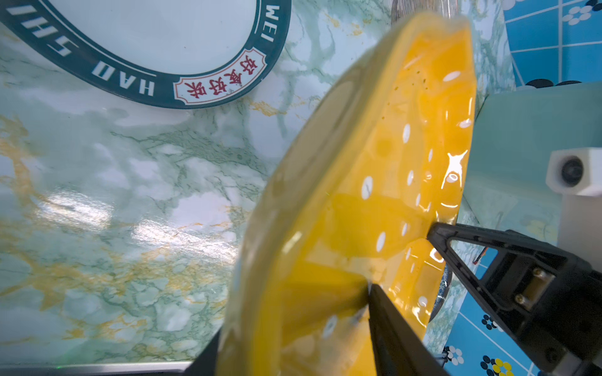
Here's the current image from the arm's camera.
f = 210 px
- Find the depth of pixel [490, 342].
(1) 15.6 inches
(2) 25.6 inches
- (2) 25.6 inches
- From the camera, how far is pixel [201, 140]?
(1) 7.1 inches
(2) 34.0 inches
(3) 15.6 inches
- (1) 7.1 inches
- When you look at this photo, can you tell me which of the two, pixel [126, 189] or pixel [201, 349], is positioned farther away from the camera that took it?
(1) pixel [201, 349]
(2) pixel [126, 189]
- (1) pixel [201, 349]
